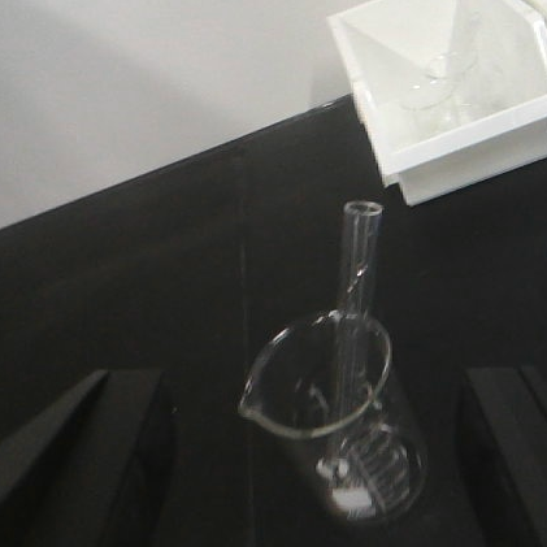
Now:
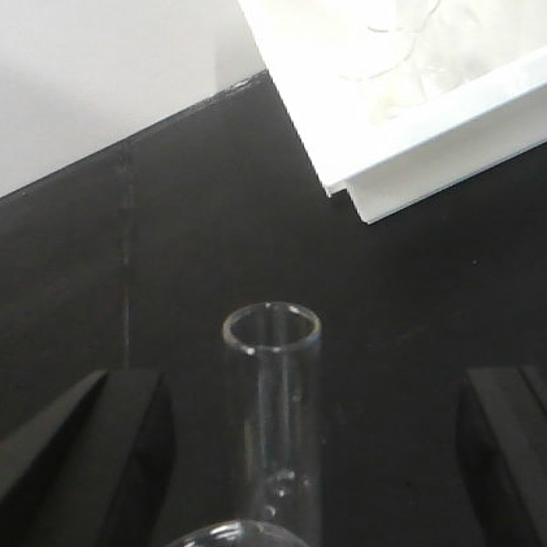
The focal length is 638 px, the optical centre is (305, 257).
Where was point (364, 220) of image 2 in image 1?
[408, 203]
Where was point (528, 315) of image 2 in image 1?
[503, 264]
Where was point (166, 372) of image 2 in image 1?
[270, 288]
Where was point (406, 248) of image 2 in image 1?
[434, 223]
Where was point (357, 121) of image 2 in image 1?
[410, 137]
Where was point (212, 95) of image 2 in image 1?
[306, 111]
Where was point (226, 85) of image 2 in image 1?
[317, 104]
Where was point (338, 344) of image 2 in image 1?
[383, 276]
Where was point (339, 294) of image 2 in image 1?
[387, 248]
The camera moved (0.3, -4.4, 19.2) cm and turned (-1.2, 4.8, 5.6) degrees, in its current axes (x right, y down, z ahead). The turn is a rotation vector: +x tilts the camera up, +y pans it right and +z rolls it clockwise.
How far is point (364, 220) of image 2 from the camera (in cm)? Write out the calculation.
In image 1: (408, 203)
Lens distortion: small
Corrected for the turn = (408, 203) rotated by (1.2, -4.8, -5.6) degrees = (348, 183)
Shift in y = 183 − 220 = -37 px
Pixels from centre = 183 − 257 = -74 px
Depth = (focal length × move down − pixels from centre × move ahead) / shift = (638 × (-4.4) − (-74) × 19.2) / (-37) = (-2807.2 − (-1420.8)) / (-37) = -1386.4 / (-37) = 37.5 cm
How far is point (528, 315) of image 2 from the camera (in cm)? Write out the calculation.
In image 1: (503, 264)
Lens distortion: small
Corrected for the turn = (503, 264) rotated by (1.2, -4.8, -5.6) degrees = (445, 234)
Shift in x = 445 − 528 = -83 px
Pixels from centre = 445 − 305 = 140 px
Depth = (focal length × move right − pixels from centre × move ahead) / shift = (638 × 0.3 − 140 × 19.2) / (-83) = (191.4 − 2688) / (-83) = -2496.6 / (-83) = 30.1 cm
